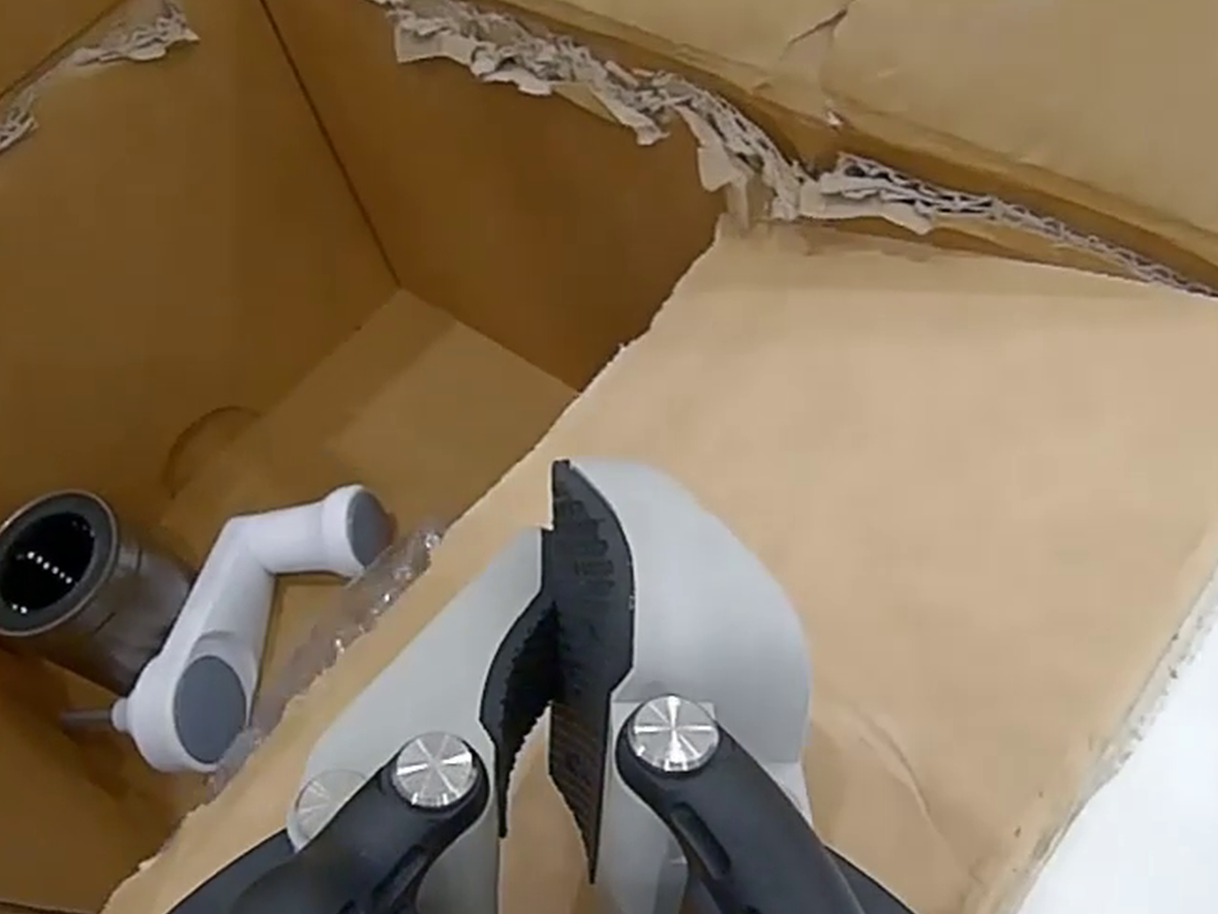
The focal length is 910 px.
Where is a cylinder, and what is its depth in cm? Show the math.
Pixel: (74, 589)
Endpoints: (43, 656), (114, 515)
Size in the image = √((114 − 43)² + (656 − 515)²) = 158 px
Real size ≈ 4.7 cm
Depth = focal length × real size / size in the image = 910 × 4.7 / 158 = 27.1 cm
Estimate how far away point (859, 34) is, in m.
0.159
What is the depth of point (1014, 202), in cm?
15.5
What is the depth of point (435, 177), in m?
0.292
